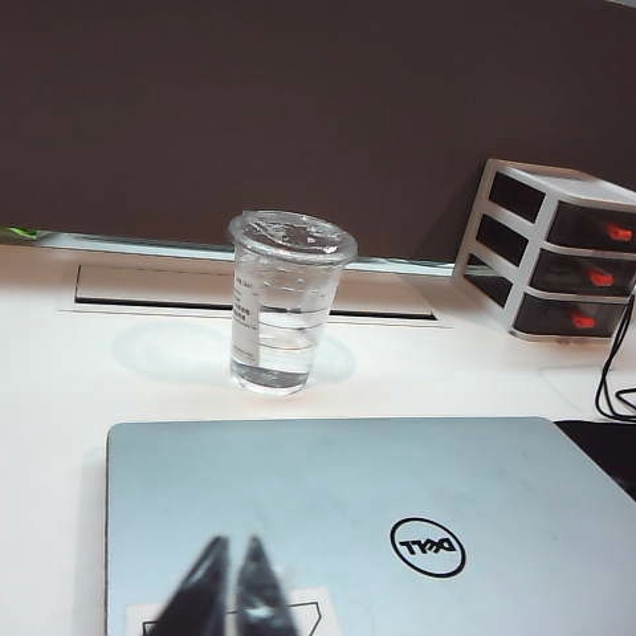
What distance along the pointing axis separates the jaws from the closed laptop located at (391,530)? 16.3 cm
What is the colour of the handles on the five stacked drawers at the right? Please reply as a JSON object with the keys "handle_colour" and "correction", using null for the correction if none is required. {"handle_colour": "red", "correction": "There are three stacked drawers, not five."}
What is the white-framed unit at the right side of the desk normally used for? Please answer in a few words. Storing small items
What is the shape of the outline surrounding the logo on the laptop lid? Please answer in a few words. A circle, appearing slightly oval
